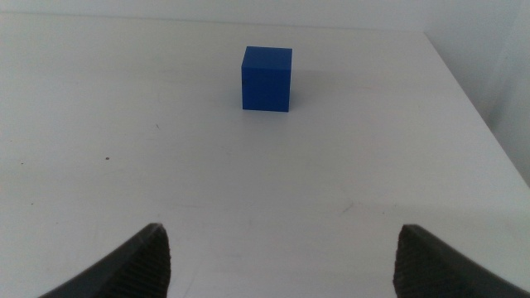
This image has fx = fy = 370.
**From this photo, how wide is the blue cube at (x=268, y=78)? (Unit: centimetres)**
5.0

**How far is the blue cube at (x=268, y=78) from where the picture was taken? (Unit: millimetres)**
386

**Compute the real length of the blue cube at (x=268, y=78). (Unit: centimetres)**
7.2

